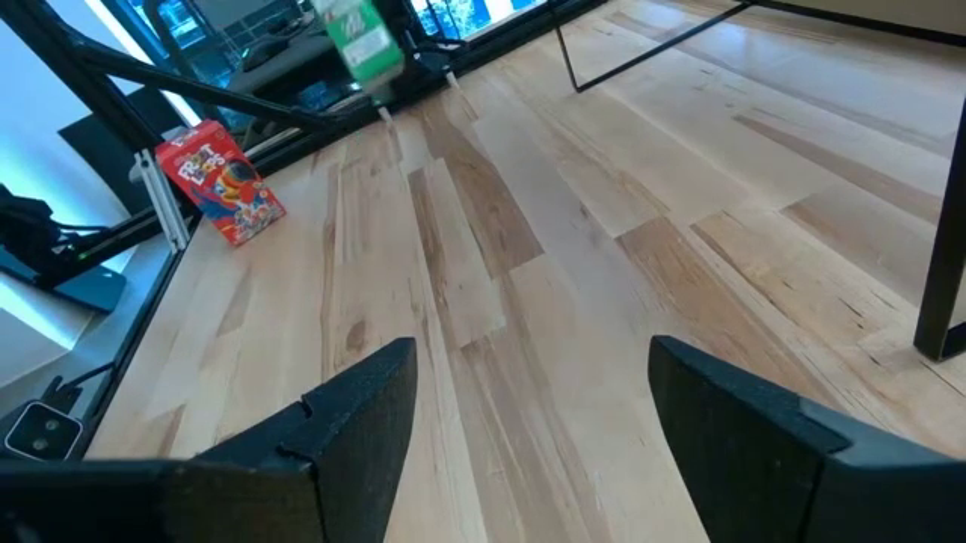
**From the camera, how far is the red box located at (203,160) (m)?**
0.525 m, roughly.

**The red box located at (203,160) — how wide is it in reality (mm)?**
Something like 71 mm.

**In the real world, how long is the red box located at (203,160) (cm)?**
12.8 cm end to end.

